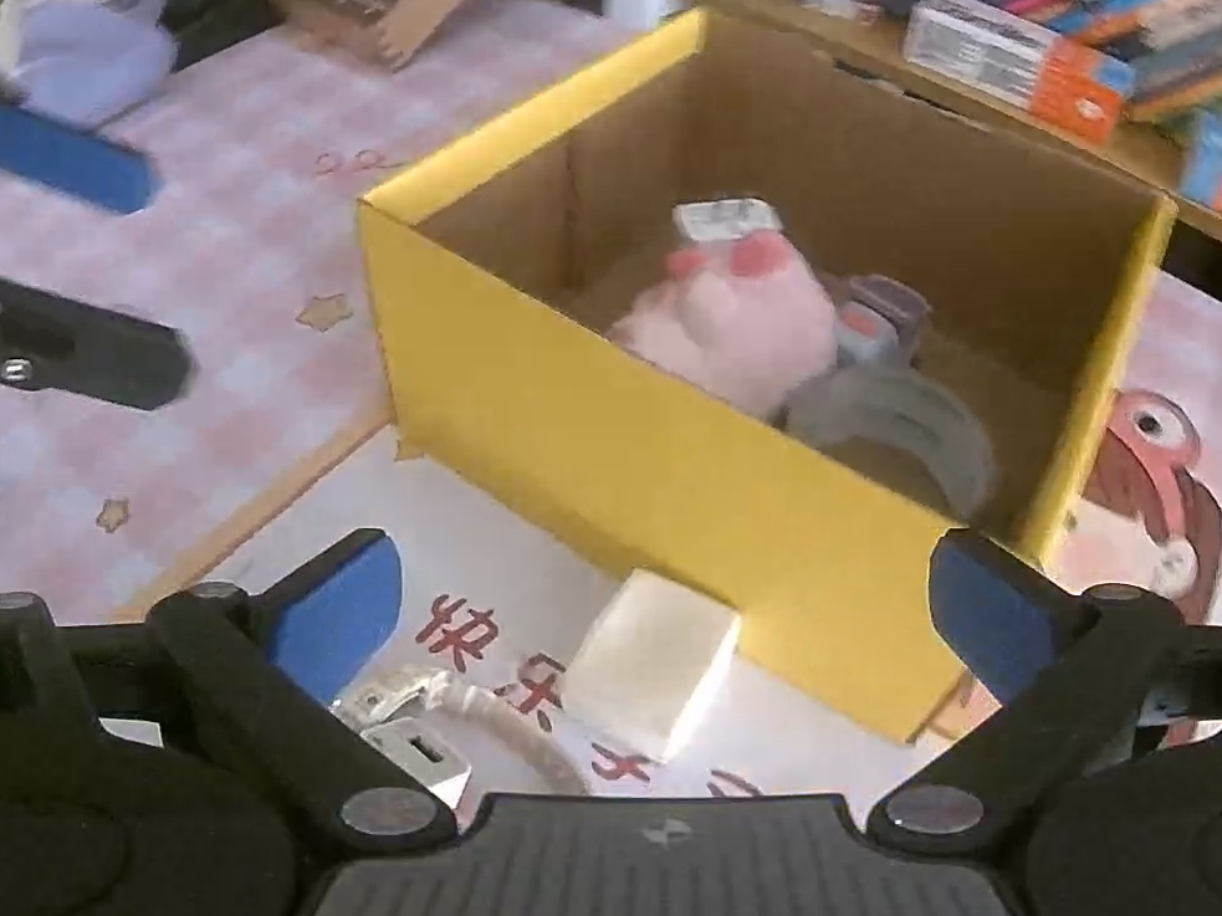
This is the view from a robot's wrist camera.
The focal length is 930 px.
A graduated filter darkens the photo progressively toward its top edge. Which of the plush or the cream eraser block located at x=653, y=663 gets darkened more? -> The plush
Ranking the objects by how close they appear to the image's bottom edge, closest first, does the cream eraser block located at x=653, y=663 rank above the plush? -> Yes
